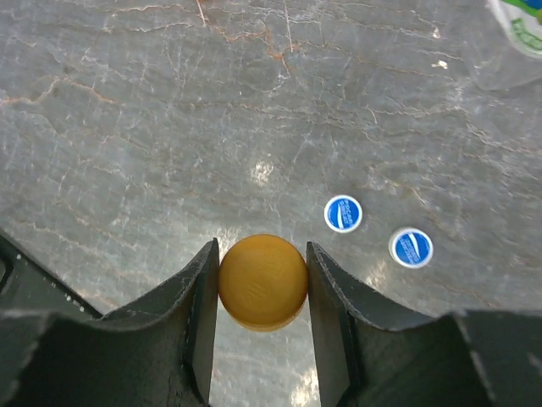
The cap at pixel x=343, y=212 less wide than 0.05 m?
=> Yes.
Does the blue-and-white label at pixel x=412, y=246 have a width larger than 0.012 m?
=> Yes.
i need the depth for the blue-and-white label at pixel x=412, y=246
[metres] Number only.
=> 0.247
Estimate how far the cap at pixel x=343, y=212 lies from the blue-and-white label at pixel x=412, y=246 in the physical scene. [metres] Number only.
=> 0.057
